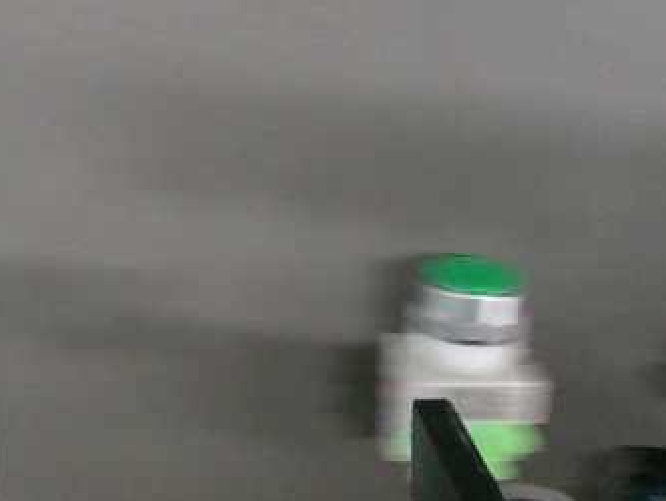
Give the horizontal offset in the image from the fingertips to the button at (467, 360). Report lengths in m. Count left as positive.
Answer:
-0.072
tcp to the button at (467, 360) along the approach axis, how far
Report lengths in m.
Answer:
0.060
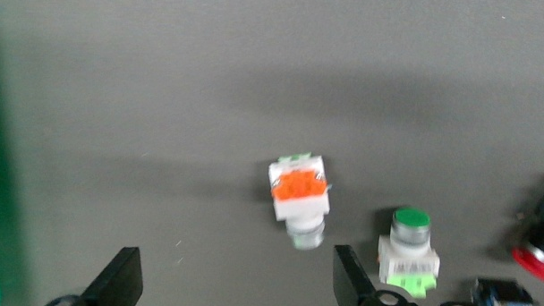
Give the horizontal offset in the image from the fingertips to the white green-faced button at (409, 250). Report lengths in m. Count left as positive.
Answer:
-0.118
tcp to the white green-faced button at (409, 250) along the approach axis, how far
Report lengths in m.
Answer:
0.085
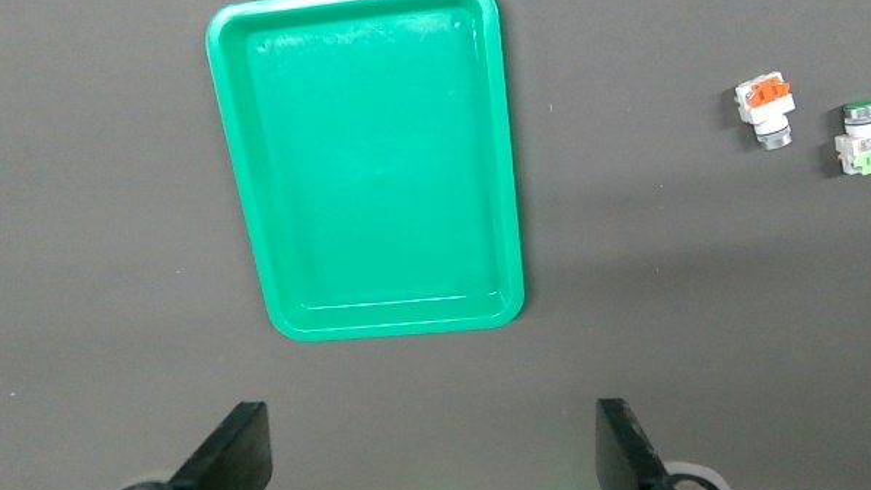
Give the horizontal offset in the image from the fingertips to the green tray at (241, 161). Report lengths in m. Use signs: + is left.
Answer:
0.210
tcp to the green tray at (241, 161) along the approach axis, how far
Report lengths in m.
Answer:
0.384
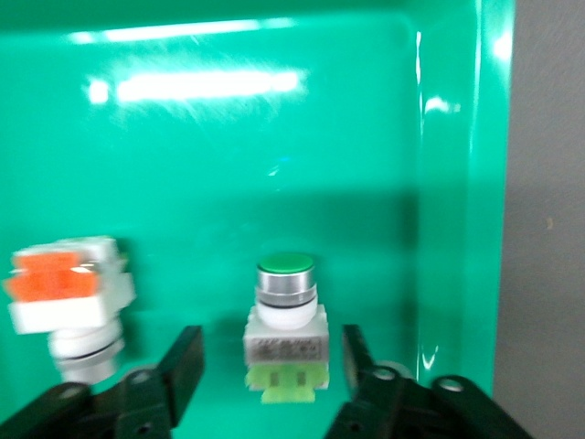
Give the horizontal offset in the image from the fingertips to the green tray at (229, 165). Report lengths in m. Count left as positive.
Answer:
0.020
tcp to the green tray at (229, 165) along the approach axis, how far
Report lengths in m.
Answer:
0.008
